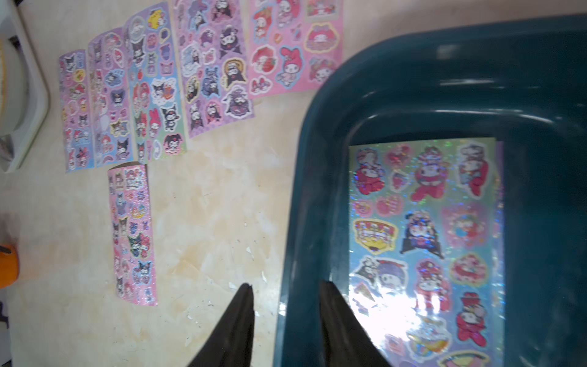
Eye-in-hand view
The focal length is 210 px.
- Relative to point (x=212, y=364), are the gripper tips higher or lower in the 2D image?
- Higher
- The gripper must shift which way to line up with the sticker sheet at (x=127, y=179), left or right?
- Left
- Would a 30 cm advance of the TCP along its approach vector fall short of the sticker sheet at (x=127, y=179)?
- Nope
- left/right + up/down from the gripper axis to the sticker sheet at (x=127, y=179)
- 21.5 cm to the left / 3.8 cm down
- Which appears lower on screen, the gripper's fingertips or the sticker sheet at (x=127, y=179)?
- The gripper's fingertips
